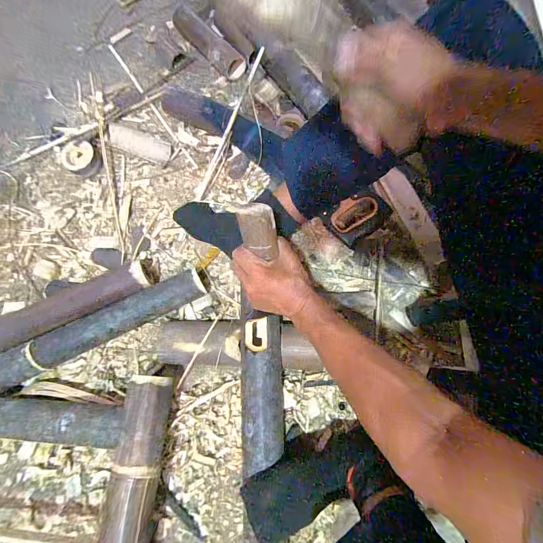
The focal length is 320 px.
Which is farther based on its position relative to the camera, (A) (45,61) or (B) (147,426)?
(A) (45,61)

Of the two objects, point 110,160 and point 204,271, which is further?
point 110,160

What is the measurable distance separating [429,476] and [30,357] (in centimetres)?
60.1

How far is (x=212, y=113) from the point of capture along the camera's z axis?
0.686m

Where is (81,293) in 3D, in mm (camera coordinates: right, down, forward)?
(-338, 38, 569)

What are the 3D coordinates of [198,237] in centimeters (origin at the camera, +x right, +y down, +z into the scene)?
(-14.0, -6.6, 62.0)

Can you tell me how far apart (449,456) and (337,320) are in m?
0.181

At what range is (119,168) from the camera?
0.723m

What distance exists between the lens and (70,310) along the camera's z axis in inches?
21.82

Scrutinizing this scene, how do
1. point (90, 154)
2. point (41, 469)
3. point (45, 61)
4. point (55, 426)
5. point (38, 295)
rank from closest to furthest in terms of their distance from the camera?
point (55, 426) < point (41, 469) < point (38, 295) < point (90, 154) < point (45, 61)

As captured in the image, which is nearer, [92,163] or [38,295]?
[38,295]

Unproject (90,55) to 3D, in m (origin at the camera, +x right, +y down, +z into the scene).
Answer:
(-0.453, -0.541, 0.804)

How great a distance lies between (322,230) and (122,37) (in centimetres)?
72.0

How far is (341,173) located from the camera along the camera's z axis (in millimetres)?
621

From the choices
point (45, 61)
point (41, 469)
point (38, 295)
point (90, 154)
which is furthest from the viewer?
point (45, 61)

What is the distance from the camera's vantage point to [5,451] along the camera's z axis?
551 mm

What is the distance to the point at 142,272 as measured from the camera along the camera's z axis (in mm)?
587

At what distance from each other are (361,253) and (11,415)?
2.137 feet

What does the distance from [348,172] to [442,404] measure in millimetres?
455

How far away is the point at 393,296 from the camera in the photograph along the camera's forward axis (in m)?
0.621

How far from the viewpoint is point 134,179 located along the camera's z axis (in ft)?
2.352

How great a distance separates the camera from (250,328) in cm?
52.1

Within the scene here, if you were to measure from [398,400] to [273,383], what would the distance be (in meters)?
0.246
